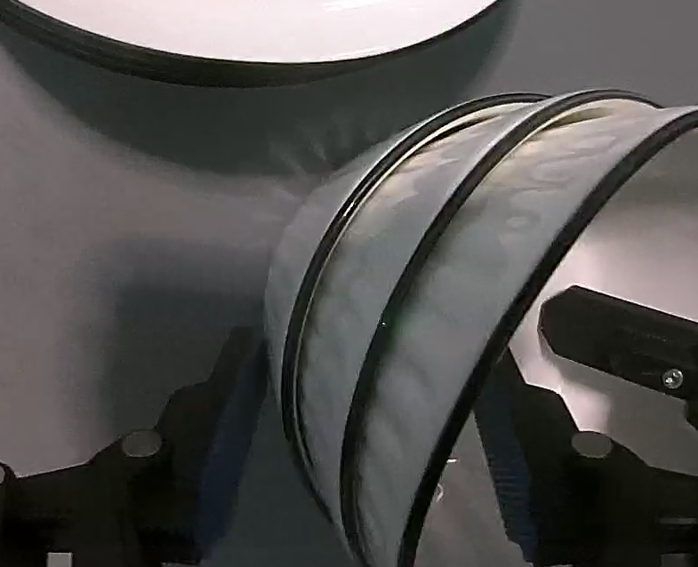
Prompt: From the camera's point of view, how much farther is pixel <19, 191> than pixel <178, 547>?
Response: 3.7 centimetres

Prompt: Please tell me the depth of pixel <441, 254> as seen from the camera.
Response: 8.1 centimetres

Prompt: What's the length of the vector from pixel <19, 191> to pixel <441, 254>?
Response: 9.2 centimetres

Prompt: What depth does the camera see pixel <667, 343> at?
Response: 10.6 centimetres

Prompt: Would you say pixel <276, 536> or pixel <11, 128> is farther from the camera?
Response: pixel <276, 536>

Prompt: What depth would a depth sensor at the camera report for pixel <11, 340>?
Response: 11.1 centimetres

